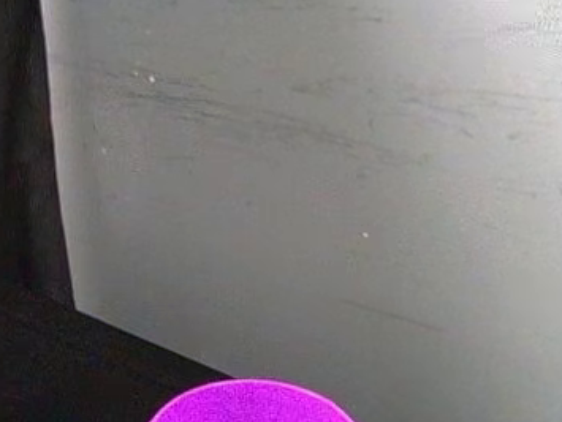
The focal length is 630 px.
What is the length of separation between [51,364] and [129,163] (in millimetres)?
448

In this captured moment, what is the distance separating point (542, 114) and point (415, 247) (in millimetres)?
187

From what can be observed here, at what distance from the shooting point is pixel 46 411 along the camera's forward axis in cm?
43.1

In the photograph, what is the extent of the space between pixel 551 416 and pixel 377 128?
1.203ft

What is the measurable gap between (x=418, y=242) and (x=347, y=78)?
7.87 inches

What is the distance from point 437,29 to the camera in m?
0.660

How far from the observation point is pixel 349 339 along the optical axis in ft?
2.598

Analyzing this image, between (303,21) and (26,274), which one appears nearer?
(303,21)

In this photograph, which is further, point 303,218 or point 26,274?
point 26,274

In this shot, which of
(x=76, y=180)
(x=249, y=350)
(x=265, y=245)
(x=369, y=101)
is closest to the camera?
(x=369, y=101)

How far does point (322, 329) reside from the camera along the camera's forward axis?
31.78 inches

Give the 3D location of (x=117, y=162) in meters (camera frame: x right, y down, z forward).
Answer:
(-0.239, -0.072, 0.898)

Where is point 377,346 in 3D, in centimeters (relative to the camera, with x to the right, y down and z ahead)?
(11.7, 16.8, 77.5)

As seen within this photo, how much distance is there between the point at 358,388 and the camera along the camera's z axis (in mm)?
804

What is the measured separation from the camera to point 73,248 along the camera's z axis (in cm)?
99.1

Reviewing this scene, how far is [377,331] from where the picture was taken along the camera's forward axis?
0.770m

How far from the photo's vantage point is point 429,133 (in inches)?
27.06

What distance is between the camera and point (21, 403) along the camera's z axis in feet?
1.439

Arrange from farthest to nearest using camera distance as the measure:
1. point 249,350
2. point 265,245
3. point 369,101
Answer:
point 249,350
point 265,245
point 369,101

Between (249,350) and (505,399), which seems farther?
(249,350)

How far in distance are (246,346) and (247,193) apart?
0.223 meters

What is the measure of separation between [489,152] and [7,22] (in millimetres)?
623

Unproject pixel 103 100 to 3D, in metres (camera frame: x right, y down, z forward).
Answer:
(-0.254, -0.159, 0.882)
